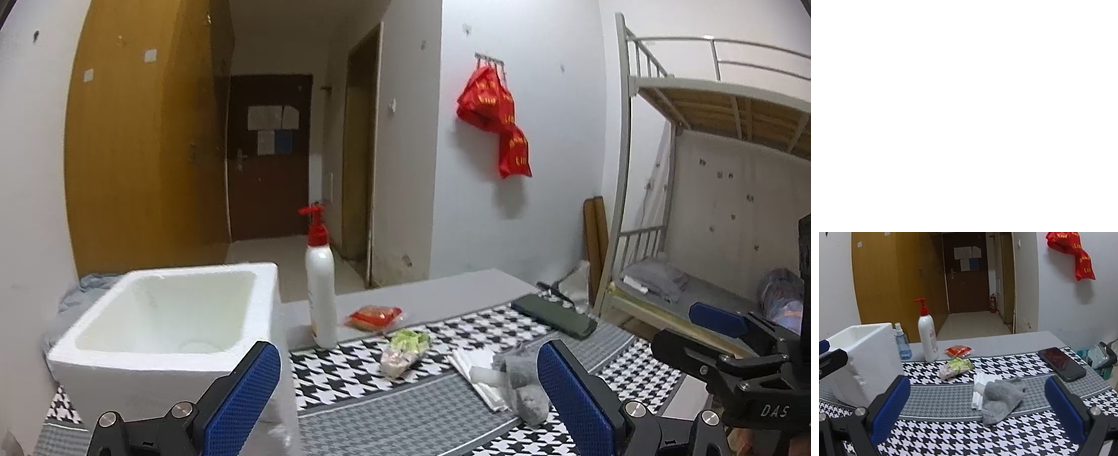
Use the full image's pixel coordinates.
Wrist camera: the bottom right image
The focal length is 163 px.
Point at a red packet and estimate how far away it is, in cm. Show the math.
Position in the image: (959, 350)
Opposite edges: (945, 351), (971, 351)
Size in the image = 971 - 945 = 26 px
True size: about 8.8 cm
Distance from the camera = focal length * true size / size in the image = 163 * 8.8 / 26 = 55.2 cm
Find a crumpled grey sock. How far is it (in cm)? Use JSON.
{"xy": [1002, 399], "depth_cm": 29.8}
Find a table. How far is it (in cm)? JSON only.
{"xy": [950, 437], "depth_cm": 23.9}
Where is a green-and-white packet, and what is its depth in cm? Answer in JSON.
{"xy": [955, 366], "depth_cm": 41.7}
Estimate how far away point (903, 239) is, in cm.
140.0
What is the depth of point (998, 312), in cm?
371.1
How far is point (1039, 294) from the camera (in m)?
1.337
